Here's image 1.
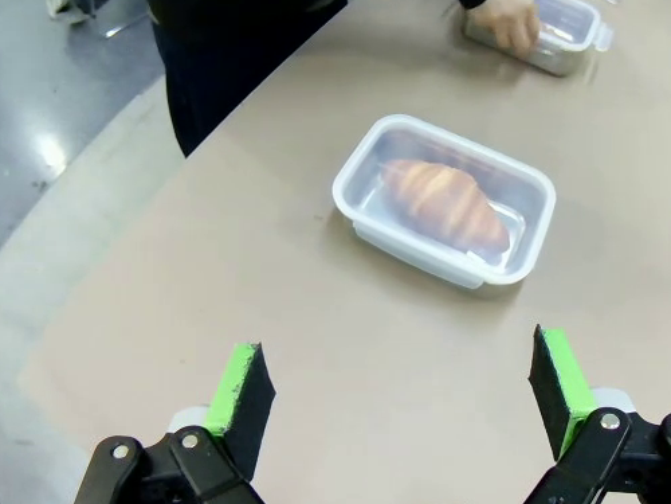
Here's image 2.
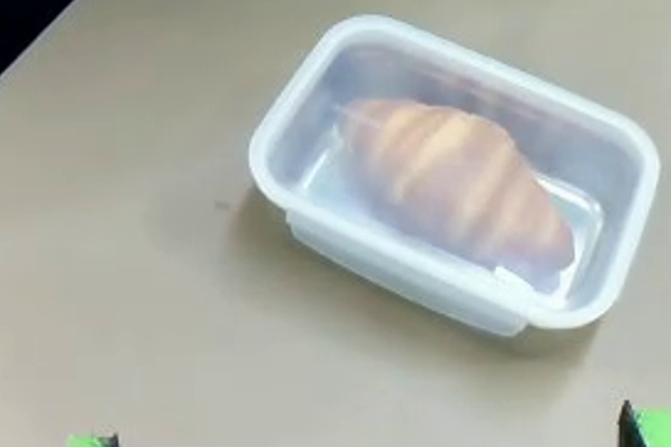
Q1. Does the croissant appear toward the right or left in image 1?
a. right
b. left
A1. a

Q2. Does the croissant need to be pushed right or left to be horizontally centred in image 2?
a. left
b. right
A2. a

